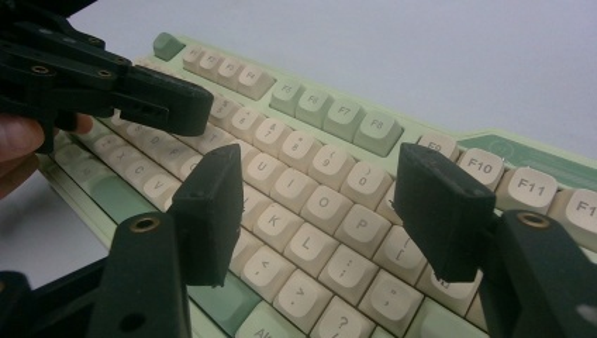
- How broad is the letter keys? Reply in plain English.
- One of the letter keys has a width of 1.6 centimeters.
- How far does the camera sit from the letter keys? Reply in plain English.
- The letter keys appear at a camera distance of 13.5 centimeters.
